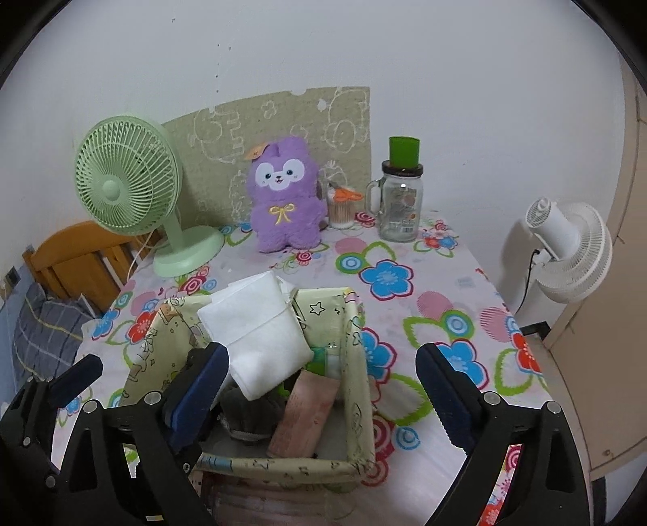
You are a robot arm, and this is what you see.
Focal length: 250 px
the purple plush toy located at (288, 212) measured width: 120 millimetres
the purple plush toy located at (288, 212) distance to camera: 412 millimetres
camera depth of the pale yellow fabric basket located at (326, 311): 228 millimetres
the white cloth located at (250, 317) depth from viewpoint: 183 millimetres
